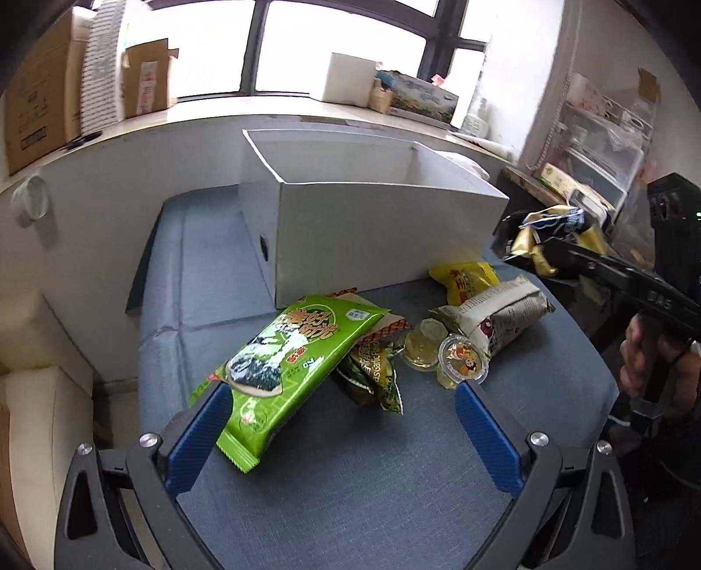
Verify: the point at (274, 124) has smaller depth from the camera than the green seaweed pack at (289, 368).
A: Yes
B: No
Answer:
B
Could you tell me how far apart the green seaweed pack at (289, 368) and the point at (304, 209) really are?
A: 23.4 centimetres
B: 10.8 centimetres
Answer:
B
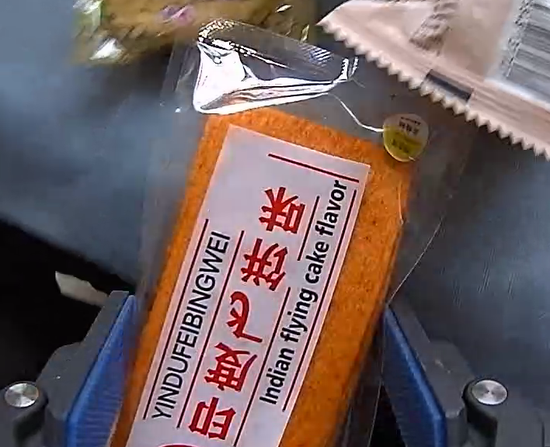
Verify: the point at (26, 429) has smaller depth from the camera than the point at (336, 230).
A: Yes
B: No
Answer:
A
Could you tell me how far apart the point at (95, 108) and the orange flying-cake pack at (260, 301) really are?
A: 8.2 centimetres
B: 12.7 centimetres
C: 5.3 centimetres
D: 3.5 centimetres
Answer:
B
